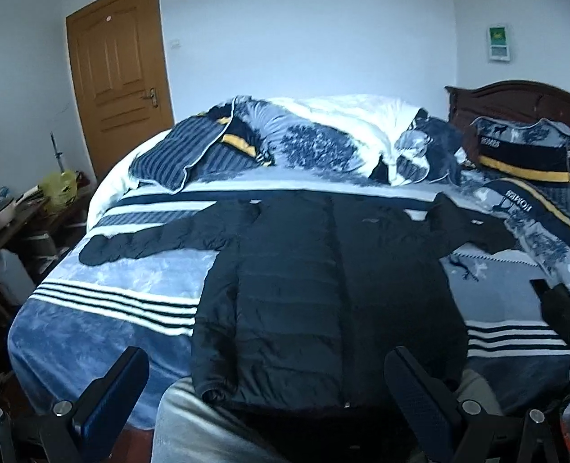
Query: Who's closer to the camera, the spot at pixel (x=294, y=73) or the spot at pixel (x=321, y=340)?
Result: spot at pixel (x=321, y=340)
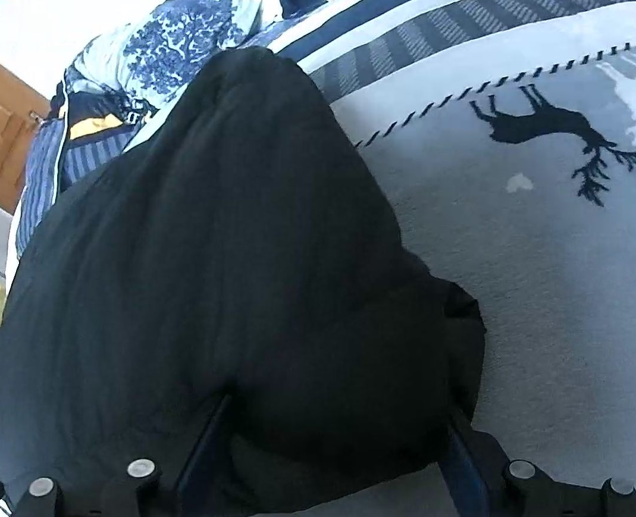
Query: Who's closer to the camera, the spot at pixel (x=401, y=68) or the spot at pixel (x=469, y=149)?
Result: spot at pixel (x=469, y=149)
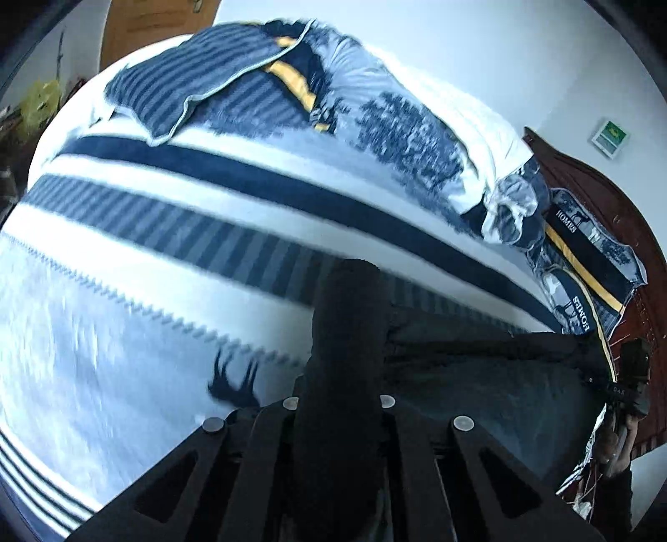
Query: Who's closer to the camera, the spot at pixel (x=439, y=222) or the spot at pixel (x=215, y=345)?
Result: spot at pixel (x=215, y=345)
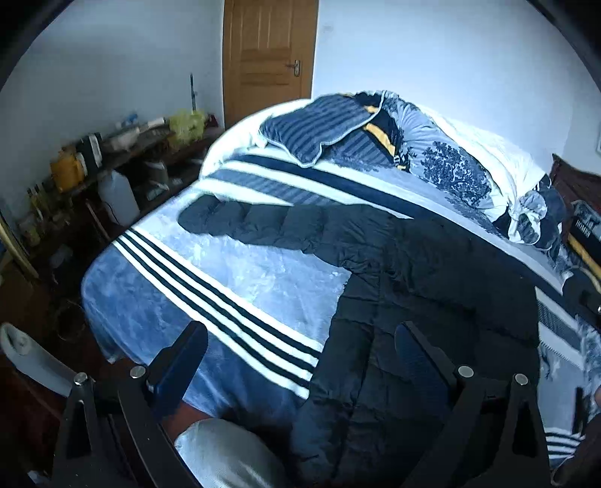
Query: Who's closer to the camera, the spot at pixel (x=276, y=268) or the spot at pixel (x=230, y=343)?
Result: spot at pixel (x=230, y=343)
